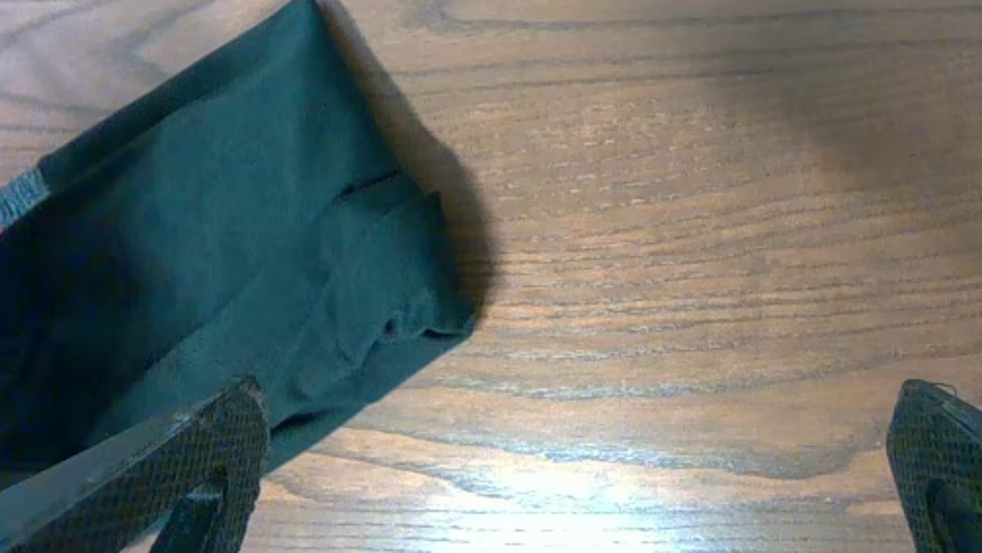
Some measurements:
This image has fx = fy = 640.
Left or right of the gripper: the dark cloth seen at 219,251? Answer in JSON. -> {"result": "left"}
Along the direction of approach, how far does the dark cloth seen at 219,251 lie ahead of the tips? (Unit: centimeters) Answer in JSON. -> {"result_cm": 20.7}
